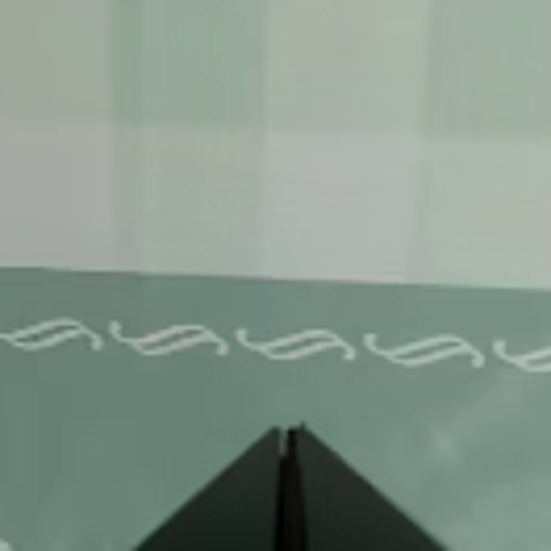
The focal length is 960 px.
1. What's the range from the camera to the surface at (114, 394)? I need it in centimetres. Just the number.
27.8
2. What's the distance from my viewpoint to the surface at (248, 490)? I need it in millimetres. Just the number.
160
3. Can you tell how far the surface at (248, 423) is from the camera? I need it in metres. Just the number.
0.279
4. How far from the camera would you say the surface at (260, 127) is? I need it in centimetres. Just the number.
25.1
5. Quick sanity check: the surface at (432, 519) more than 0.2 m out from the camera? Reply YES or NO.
YES
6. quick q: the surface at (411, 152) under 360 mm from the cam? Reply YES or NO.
YES
